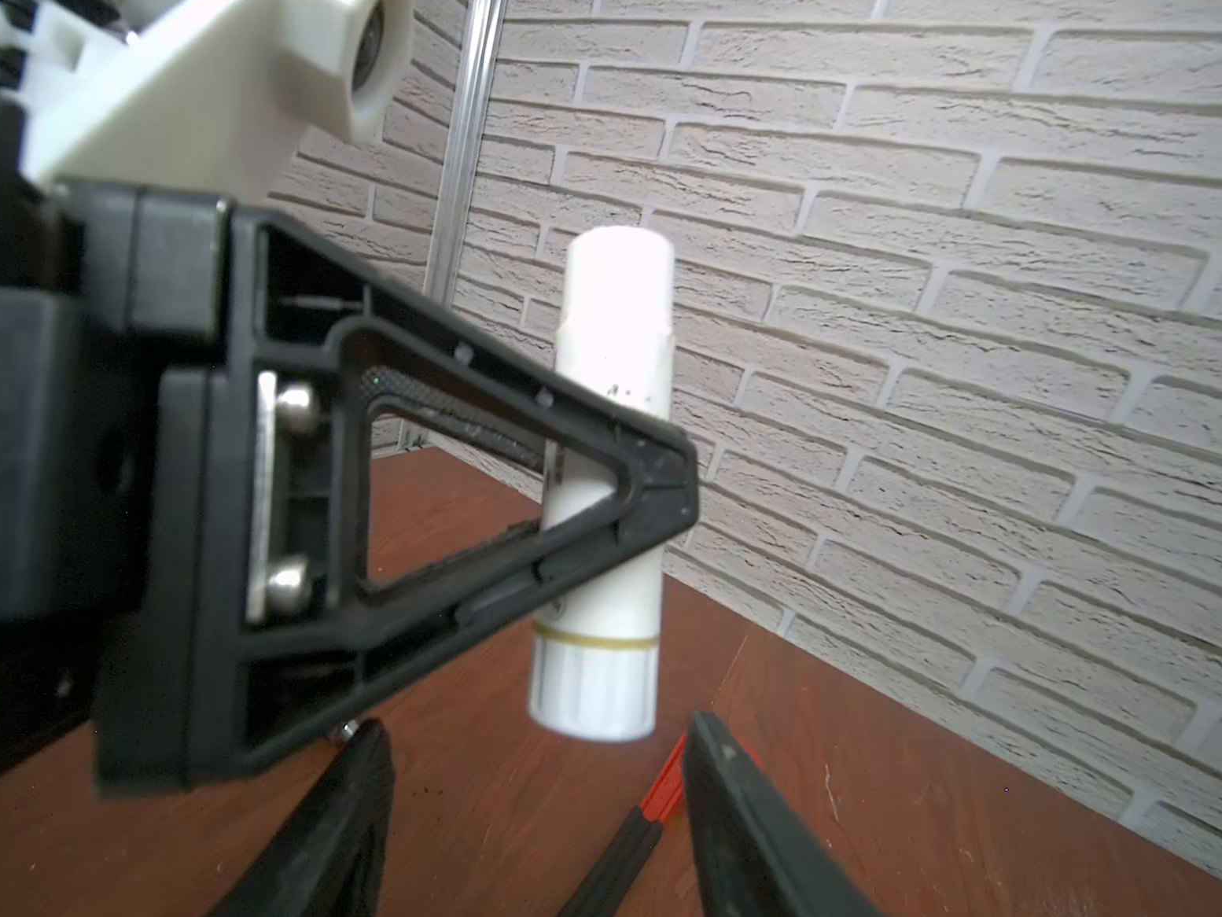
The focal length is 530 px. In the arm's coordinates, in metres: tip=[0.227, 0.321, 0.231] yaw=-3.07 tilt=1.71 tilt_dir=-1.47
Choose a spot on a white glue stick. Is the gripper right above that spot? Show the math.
White glue stick: at (597, 631)
Spot straight below the gripper: (531, 744)
Gap right in the image: about 0.007 m
Gap up in the image: about 0.005 m
Image right, in the arm's axes = (cos(yaw), sin(yaw)) = (cos(-3.07), sin(-3.07)) = (-0.997, -0.072)
Image up, in the arm's axes = (-sin(yaw), cos(yaw)) = (0.072, -0.997)
Move = gap right * image right + gap up * image up = 0.007 * (-0.997, -0.072) + 0.005 * (0.072, -0.997) = (-0.007, -0.005) m
Target = tip + move = (0.227, 0.321) + (-0.007, -0.005) = (0.220, 0.316) m
Distance to move = sqrt((-0.007)^2 + (-0.005)^2) = 0.009 m
Lined up (within 0.02 m)? 0.009 < 0.02, so yes
